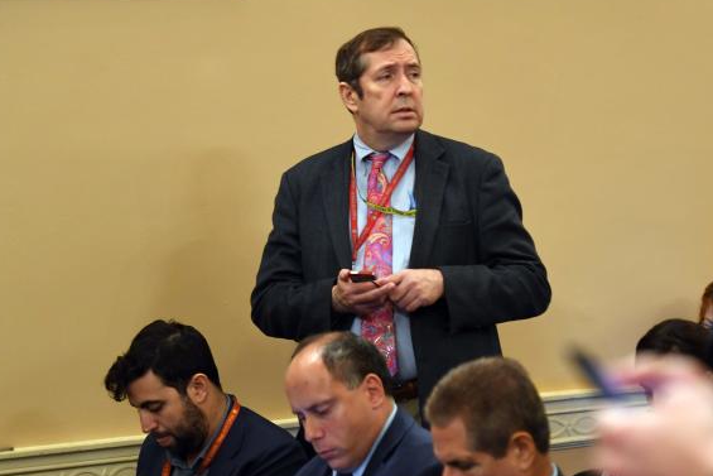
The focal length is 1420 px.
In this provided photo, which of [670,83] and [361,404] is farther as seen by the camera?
[670,83]

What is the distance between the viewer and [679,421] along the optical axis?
112 cm

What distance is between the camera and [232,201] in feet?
17.8

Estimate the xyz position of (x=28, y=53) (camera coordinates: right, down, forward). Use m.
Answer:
(-1.20, -0.67, 5.29)

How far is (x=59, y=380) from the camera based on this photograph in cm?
530

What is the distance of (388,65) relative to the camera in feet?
15.3

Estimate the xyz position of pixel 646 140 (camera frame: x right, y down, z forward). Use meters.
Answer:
(1.22, -0.41, 5.91)

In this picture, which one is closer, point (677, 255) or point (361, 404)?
point (361, 404)

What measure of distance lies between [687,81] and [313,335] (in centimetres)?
243

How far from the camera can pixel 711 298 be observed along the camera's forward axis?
521cm

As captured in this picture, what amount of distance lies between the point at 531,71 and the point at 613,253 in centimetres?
83

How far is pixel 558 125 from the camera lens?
5.78 meters

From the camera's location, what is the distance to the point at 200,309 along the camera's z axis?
5406 mm

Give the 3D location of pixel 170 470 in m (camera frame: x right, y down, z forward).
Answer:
(-0.63, 0.79, 4.84)

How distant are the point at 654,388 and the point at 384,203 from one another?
3.50 meters

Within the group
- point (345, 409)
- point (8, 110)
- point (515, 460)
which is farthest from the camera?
point (8, 110)

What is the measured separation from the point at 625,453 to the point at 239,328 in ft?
14.3

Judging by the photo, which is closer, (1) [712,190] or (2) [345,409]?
(2) [345,409]

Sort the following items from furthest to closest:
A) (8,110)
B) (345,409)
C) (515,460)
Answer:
(8,110)
(345,409)
(515,460)

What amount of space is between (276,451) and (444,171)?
3.55ft

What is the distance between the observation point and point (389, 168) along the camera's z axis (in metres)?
4.74

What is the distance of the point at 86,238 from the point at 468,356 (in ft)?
5.39

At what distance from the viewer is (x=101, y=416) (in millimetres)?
5332
